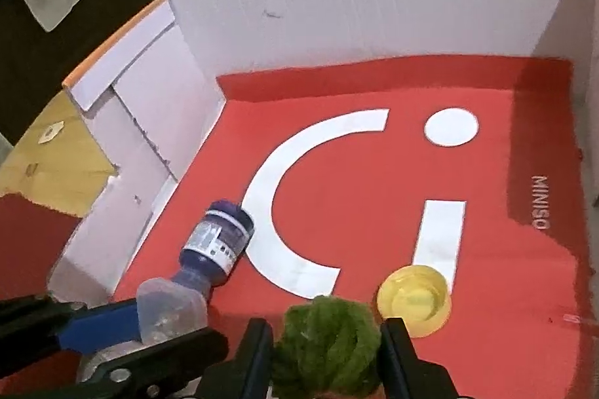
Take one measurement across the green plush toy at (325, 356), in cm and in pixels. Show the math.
Physical size ≈ 2.7 cm
Opposite edges: (325, 391), (327, 296)
Size in the image = √((327 - 325)² + (391 - 296)²) = 95 px
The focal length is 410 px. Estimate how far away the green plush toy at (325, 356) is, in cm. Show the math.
Distance from the camera = focal length · physical size / size in the image = 410 · 2.7 / 95 = 11.7 cm
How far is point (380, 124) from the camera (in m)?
0.250
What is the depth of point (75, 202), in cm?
32.6
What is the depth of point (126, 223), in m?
0.242
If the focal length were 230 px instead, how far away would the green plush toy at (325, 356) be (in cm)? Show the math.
Distance from the camera = focal length · physical size / size in the image = 230 · 2.7 / 95 = 6.5 cm
